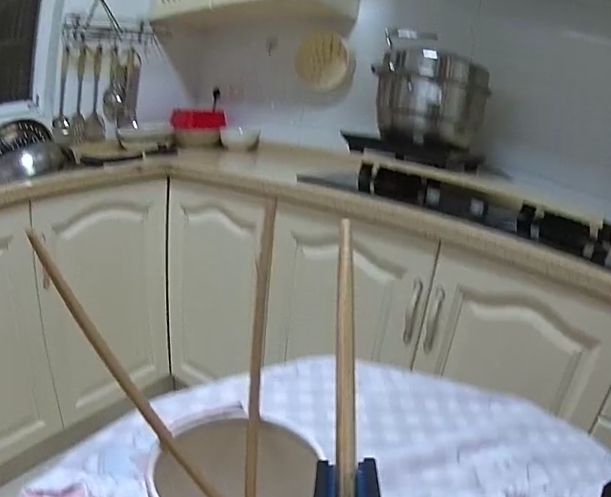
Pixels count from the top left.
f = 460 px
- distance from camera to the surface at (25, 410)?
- Its depth is about 41.1 in.
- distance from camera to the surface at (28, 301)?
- Its depth is about 40.0 in.
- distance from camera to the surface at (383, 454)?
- Its depth is about 13.5 in.
